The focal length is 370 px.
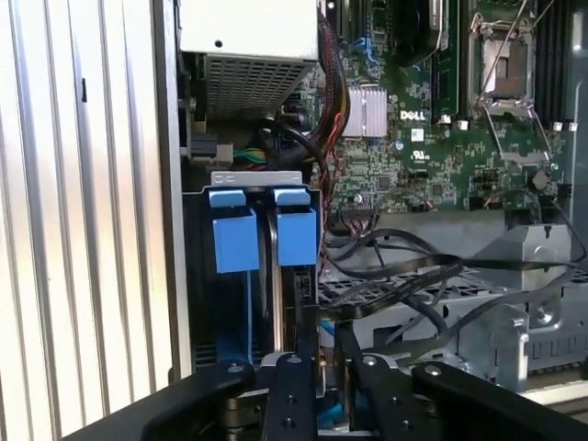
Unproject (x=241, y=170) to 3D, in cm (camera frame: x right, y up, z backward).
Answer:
(-3.6, 3.8, -24.9)

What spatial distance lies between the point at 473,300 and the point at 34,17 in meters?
0.399

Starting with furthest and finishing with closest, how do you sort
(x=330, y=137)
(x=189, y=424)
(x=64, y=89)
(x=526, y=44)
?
1. (x=526, y=44)
2. (x=64, y=89)
3. (x=330, y=137)
4. (x=189, y=424)

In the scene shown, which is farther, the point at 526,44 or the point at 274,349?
the point at 526,44

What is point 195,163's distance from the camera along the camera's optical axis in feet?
0.615

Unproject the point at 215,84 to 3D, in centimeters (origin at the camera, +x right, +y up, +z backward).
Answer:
(-4.2, 7.7, -19.8)

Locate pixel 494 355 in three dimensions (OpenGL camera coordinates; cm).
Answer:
(13.4, -8.7, -24.0)

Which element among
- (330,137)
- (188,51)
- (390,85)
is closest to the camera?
(188,51)

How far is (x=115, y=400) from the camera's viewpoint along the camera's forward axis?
0.310 m

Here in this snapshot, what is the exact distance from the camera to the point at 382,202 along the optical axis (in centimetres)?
33.8

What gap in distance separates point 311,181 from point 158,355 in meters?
0.204

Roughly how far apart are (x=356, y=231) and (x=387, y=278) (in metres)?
0.052

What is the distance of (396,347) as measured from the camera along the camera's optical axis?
0.260 meters

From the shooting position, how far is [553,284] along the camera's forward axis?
253 millimetres

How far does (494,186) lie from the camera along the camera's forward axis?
0.362 m

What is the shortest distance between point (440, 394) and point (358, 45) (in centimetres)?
29.5

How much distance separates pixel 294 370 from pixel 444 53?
12.90 inches

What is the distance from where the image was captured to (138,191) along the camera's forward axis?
307 millimetres

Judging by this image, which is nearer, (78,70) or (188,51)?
(188,51)

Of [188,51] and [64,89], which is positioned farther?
[64,89]

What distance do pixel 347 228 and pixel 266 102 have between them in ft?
0.461

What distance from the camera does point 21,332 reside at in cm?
28.7

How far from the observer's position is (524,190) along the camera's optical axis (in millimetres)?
379
